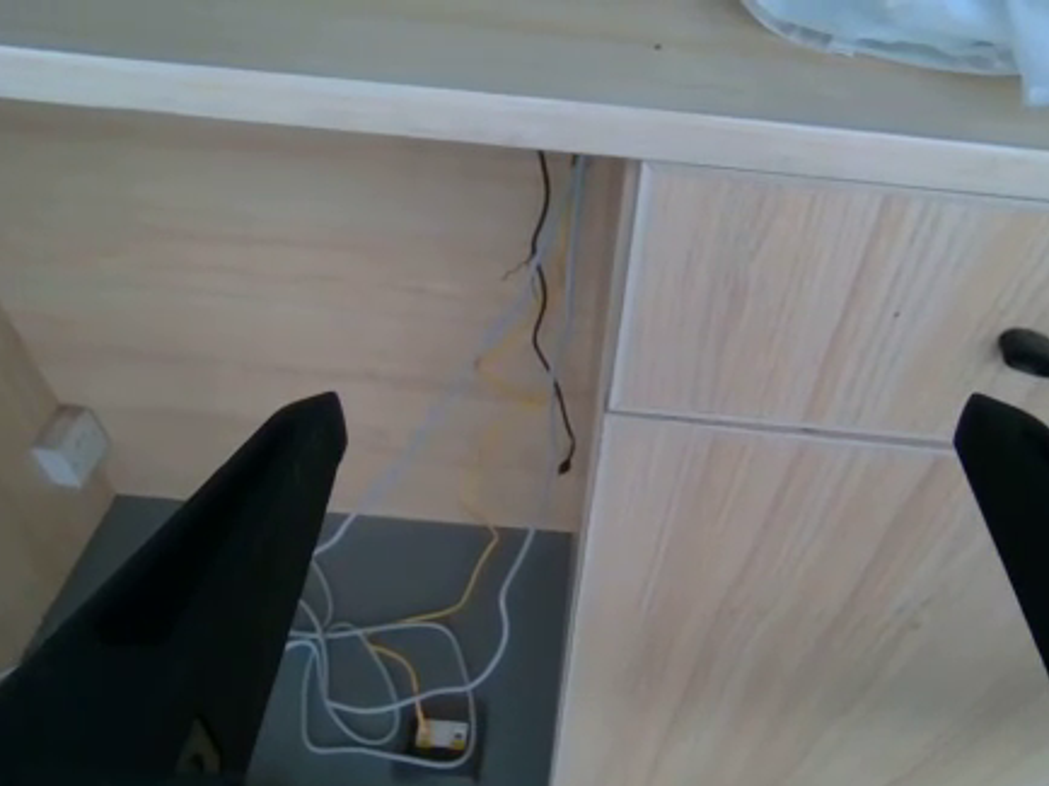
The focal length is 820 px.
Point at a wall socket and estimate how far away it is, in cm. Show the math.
Position in the image: (71, 448)
Edges: (49, 480), (94, 413)
Size in the image = √((94 - 49)² + (480 - 413)²) = 81 px
Real size ≈ 10.4 cm
Depth = focal length × real size / size in the image = 820 × 10.4 / 81 = 105.3 cm
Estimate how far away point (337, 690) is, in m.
1.131
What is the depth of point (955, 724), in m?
0.631
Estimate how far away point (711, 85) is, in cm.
26.9
